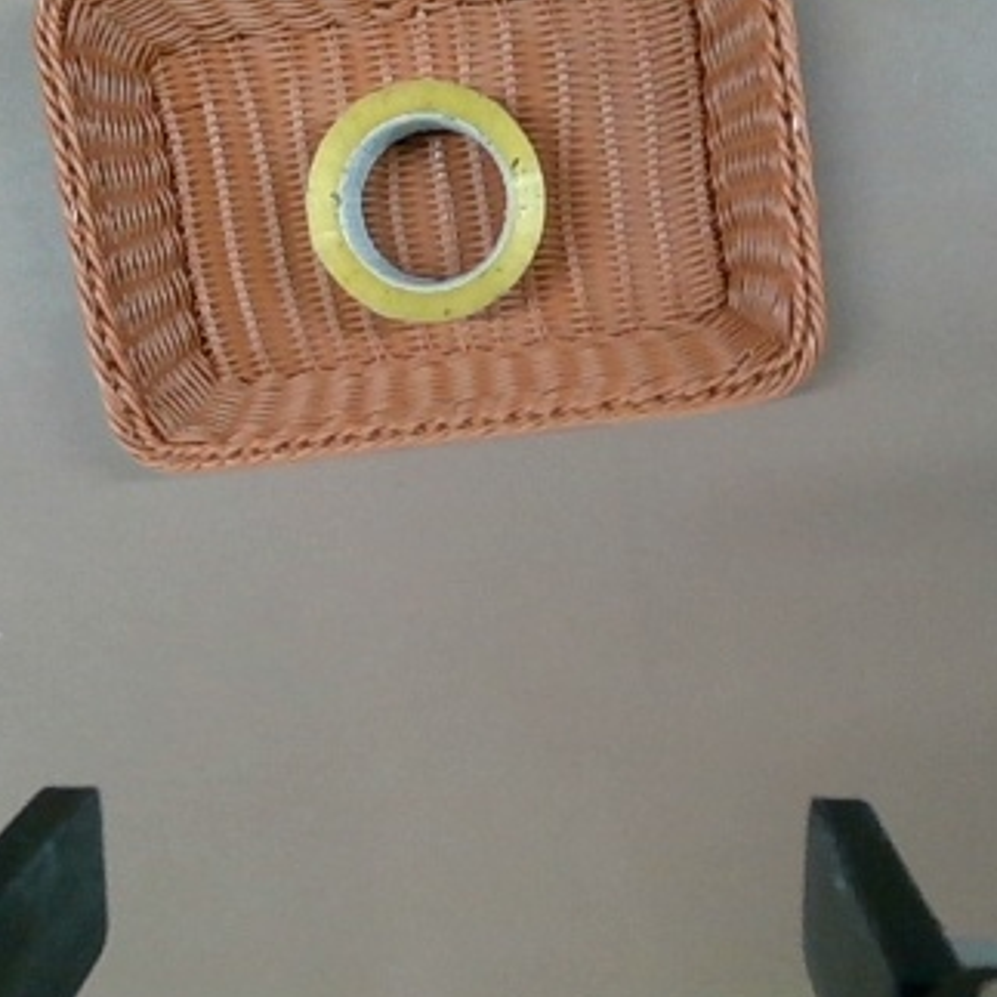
How far should you strafe to line up with the tape at <393, 112>?
Answer:
55mm left.
In the eye-in-hand camera, how far vertically is the tape at <393, 112> from the gripper's approach line?
Answer:
167mm up.
Advance the TCP 800mm along its approach direction: would it remain short of the tape at <393, 112>? Answer yes or no.
Answer:
No.
